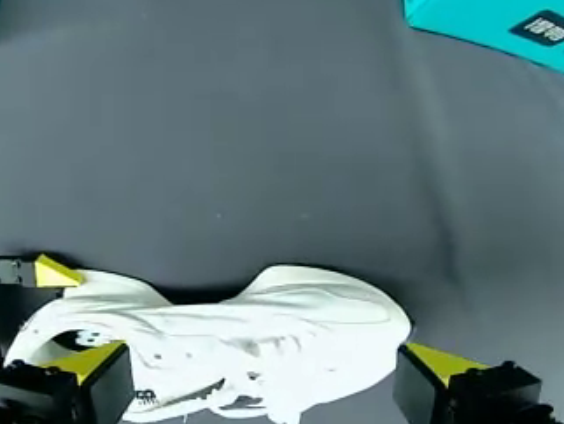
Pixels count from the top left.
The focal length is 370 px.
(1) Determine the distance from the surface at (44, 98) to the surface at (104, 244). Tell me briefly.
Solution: About 13.9 centimeters.
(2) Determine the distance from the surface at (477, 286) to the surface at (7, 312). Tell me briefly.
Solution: About 44.6 centimeters.
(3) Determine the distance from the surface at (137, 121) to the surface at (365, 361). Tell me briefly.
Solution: About 24.7 centimeters.
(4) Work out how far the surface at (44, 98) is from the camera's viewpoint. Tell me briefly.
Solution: 25.9 centimeters or so.
